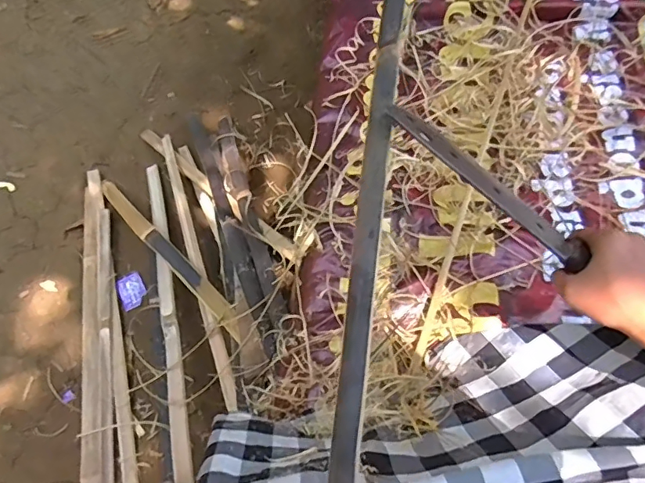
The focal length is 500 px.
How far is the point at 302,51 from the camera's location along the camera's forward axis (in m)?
1.416

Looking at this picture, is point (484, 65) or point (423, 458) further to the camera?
point (484, 65)

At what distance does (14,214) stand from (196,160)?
46.8cm

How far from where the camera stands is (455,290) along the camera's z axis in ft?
2.145

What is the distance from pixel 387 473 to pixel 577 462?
0.159 metres

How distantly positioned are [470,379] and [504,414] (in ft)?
0.255

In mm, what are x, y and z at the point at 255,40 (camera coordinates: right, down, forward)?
(-197, -593, 1456)

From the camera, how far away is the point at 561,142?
2.373 ft

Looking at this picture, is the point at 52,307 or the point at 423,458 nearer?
the point at 423,458

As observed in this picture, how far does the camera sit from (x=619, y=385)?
1.522ft

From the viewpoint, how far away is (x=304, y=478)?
43.7 cm

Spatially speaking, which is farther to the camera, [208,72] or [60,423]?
[208,72]

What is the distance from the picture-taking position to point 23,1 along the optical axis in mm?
1529

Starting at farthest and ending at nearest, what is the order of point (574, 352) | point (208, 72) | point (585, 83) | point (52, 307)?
1. point (208, 72)
2. point (52, 307)
3. point (585, 83)
4. point (574, 352)

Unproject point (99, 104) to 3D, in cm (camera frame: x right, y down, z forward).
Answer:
(-61.3, -37.7, 135.9)

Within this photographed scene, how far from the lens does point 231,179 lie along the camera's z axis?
112.8 centimetres

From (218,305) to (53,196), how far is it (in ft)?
1.983

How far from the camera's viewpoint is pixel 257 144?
4.233 feet

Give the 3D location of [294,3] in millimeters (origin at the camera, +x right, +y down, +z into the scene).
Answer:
(-85, -730, 1516)

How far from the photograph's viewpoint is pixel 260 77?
1390 mm

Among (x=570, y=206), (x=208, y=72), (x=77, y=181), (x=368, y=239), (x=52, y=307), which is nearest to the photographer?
(x=368, y=239)

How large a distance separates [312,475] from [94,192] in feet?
3.290

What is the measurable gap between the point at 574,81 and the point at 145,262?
95.1 centimetres
